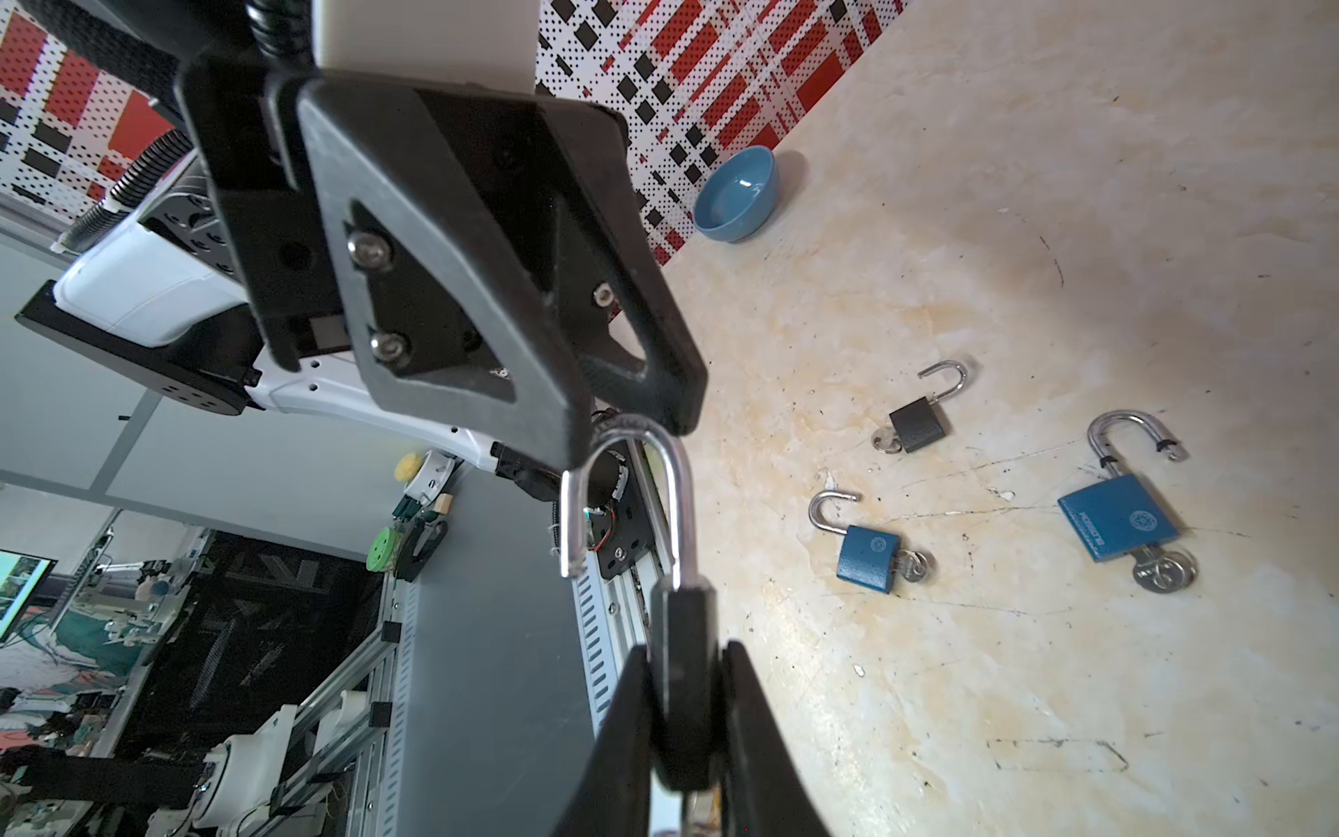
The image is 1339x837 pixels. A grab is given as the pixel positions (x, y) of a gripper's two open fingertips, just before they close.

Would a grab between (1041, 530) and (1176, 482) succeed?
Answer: Yes

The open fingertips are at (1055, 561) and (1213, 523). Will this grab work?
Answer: Yes

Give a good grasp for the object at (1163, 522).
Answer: [[1043, 521], [1170, 487]]

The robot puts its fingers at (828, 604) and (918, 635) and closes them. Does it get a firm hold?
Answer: No

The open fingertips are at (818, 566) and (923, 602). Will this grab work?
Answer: Yes

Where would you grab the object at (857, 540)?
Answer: [[833, 549], [914, 574]]

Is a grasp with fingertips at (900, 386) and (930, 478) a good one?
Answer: Yes

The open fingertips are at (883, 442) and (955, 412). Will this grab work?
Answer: Yes

